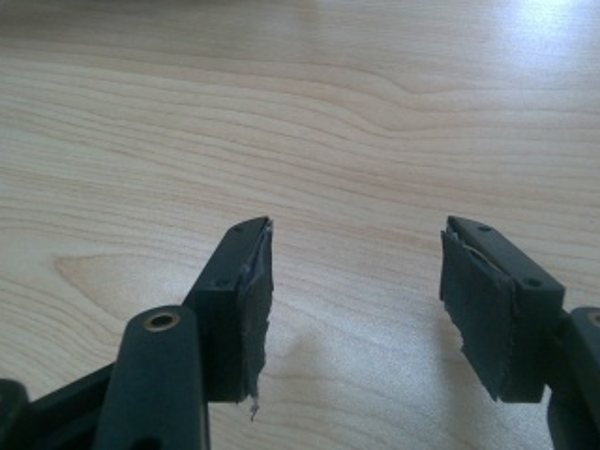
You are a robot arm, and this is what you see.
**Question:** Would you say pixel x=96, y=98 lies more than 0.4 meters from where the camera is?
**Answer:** no

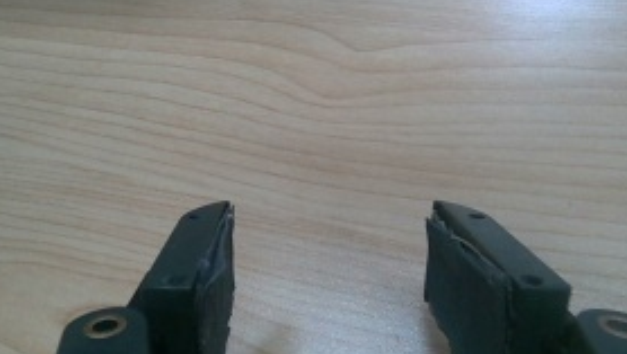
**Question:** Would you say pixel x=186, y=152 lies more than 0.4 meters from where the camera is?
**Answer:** no

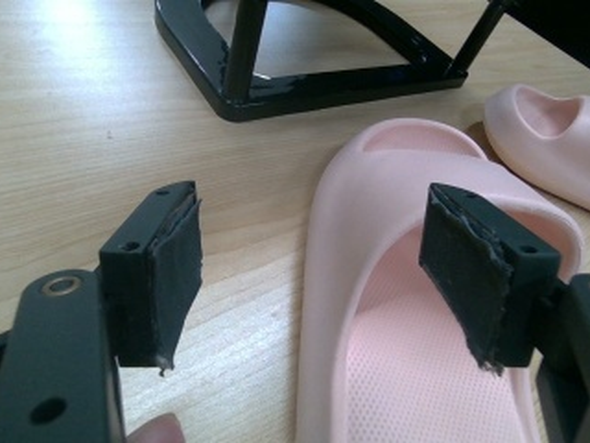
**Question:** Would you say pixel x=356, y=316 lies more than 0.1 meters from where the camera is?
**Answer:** yes

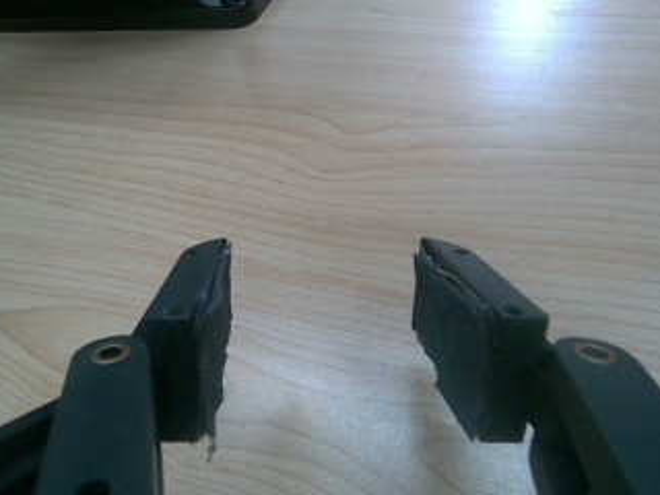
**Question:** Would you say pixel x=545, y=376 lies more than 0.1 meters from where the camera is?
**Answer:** no

